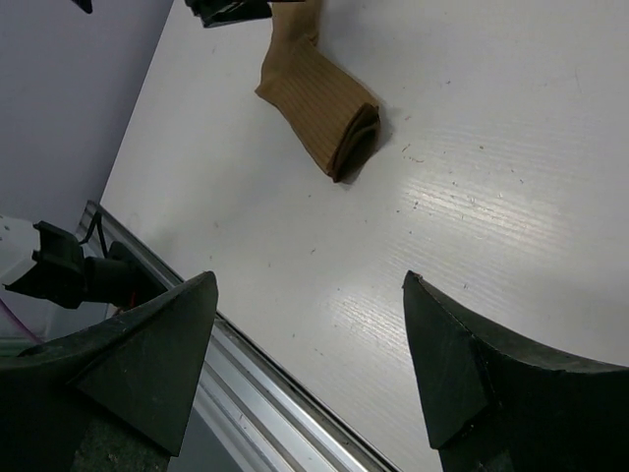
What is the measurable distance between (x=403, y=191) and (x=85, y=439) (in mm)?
278

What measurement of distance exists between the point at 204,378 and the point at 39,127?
56.0 cm

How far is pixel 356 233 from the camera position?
33.6 centimetres

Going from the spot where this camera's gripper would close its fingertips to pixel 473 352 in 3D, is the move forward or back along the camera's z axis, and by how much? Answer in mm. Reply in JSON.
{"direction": "back", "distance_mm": 71}

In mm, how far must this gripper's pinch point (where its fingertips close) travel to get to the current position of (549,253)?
171

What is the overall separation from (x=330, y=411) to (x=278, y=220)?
0.189 metres

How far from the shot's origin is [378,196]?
32.9 centimetres

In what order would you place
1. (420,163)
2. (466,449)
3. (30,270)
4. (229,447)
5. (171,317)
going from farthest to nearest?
(30,270) > (229,447) > (420,163) > (171,317) > (466,449)

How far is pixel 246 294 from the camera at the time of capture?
1.358 feet

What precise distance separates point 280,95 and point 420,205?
220 millimetres

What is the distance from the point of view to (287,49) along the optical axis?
433 mm

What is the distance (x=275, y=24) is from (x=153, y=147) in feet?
0.985

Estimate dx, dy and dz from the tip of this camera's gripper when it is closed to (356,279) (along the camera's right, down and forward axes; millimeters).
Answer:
(34, 20, 177)

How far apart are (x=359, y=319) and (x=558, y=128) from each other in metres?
0.198

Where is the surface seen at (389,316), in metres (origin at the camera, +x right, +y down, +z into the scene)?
(0.052, 0.064, 0.300)

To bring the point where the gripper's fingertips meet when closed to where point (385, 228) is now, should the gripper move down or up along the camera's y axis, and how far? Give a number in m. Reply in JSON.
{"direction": "up", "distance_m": 0.023}

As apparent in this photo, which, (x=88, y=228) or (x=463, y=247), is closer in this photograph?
(x=463, y=247)

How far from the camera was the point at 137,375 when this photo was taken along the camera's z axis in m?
0.087

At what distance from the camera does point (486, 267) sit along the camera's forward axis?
26.0 cm

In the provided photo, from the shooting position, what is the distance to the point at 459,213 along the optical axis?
280 mm

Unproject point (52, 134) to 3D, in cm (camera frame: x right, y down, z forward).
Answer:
(-48.5, -18.0, 68.6)

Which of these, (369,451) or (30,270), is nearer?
(369,451)

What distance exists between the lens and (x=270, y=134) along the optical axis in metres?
0.441

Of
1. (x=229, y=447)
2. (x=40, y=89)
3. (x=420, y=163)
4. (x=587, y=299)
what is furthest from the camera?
(x=40, y=89)

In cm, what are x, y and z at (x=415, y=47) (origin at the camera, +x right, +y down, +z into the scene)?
(8.1, -16.3, 33.5)

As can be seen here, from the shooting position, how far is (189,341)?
0.389 ft

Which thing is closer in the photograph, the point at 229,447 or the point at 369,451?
the point at 369,451
